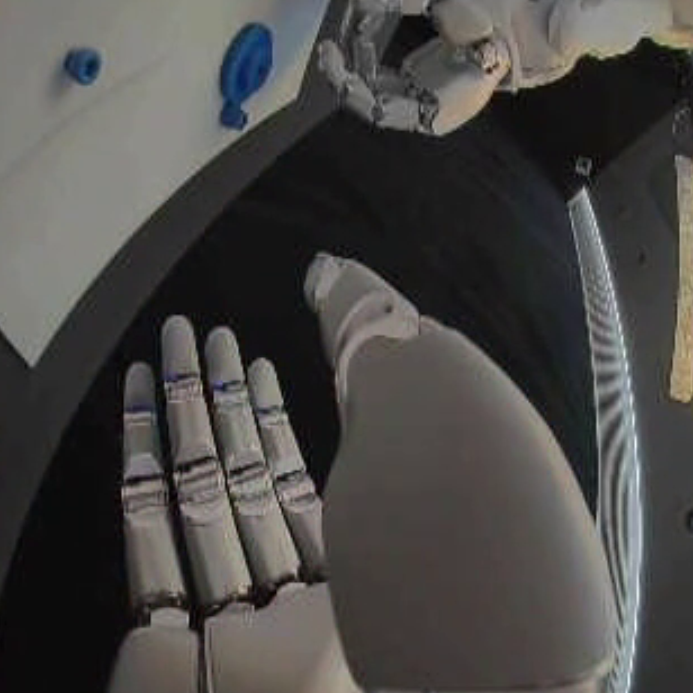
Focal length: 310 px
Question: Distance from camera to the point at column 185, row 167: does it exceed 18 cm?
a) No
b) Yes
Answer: b)

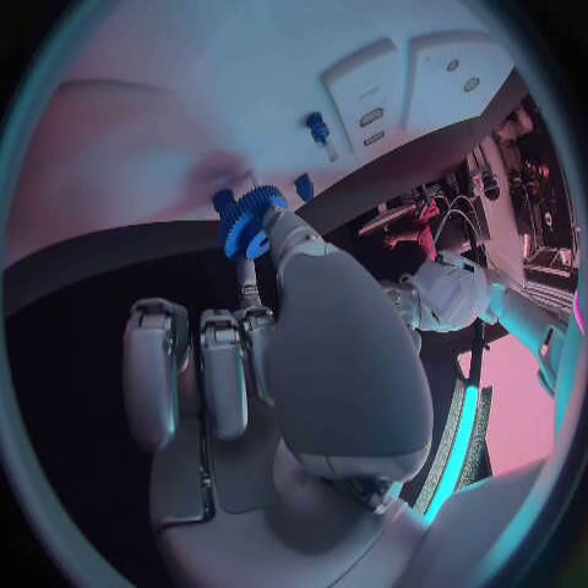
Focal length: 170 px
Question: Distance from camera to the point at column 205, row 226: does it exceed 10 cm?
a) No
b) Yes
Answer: b)

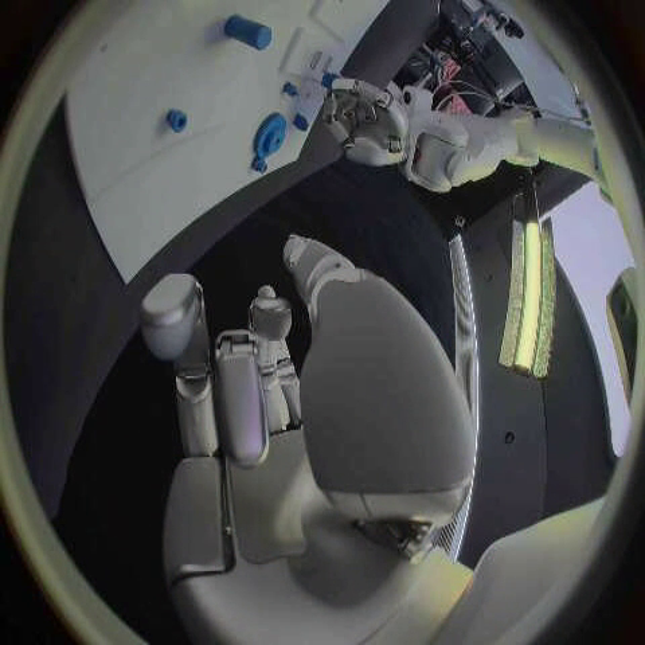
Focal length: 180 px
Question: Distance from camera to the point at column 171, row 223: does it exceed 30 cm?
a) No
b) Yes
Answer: a)

